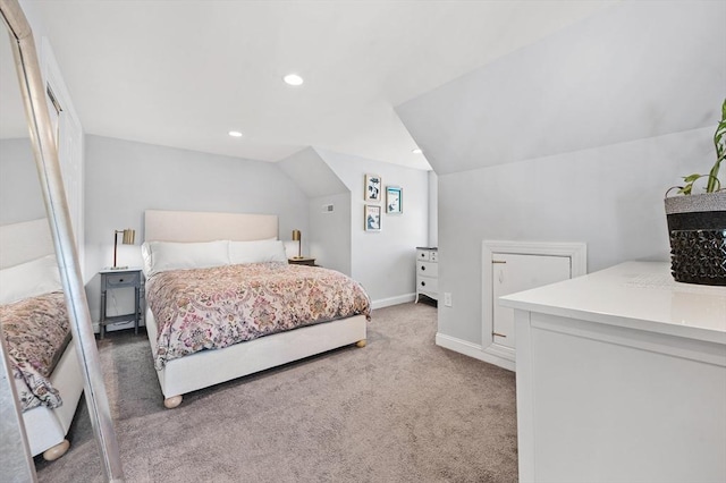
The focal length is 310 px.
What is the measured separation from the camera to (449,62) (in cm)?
193

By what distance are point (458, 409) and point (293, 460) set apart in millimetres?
1006

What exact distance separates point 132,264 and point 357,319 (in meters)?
2.76

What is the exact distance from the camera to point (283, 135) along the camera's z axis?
342 cm

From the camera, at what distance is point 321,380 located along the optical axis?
2.27m

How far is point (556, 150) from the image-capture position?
7.00ft

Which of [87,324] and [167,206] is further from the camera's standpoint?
[167,206]

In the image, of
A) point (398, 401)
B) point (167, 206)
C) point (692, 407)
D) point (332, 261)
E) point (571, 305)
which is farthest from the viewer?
point (332, 261)

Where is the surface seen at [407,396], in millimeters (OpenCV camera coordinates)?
(298, 1028, 2047)

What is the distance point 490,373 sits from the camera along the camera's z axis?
7.73 feet

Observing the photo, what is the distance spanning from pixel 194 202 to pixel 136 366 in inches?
84.8

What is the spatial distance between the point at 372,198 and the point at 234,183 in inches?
76.8

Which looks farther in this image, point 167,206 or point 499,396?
point 167,206

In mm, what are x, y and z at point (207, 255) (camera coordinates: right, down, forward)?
(-1848, 168, 3652)

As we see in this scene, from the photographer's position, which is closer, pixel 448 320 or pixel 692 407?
pixel 692 407

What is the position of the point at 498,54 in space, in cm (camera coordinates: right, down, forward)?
(81, -111, 184)

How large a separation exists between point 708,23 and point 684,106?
0.40m

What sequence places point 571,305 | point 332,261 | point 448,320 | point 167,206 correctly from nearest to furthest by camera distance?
point 571,305
point 448,320
point 167,206
point 332,261

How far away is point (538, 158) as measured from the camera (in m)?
2.25

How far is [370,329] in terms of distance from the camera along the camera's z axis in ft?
11.4

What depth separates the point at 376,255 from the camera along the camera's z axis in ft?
14.8

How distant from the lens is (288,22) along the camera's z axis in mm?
1603

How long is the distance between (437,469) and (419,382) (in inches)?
32.5
